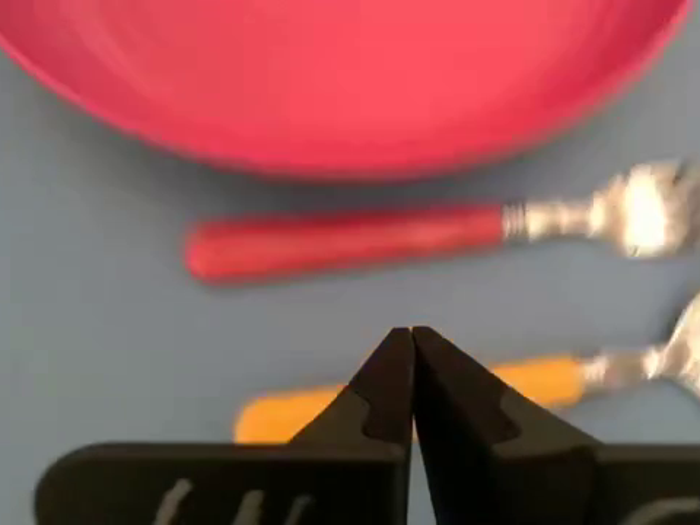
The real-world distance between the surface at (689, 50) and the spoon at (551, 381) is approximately 13.1 cm.
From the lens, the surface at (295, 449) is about 3.5 cm away.
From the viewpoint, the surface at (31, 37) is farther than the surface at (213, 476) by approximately 9.6 cm.
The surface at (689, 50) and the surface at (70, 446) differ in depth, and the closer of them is the surface at (70, 446).
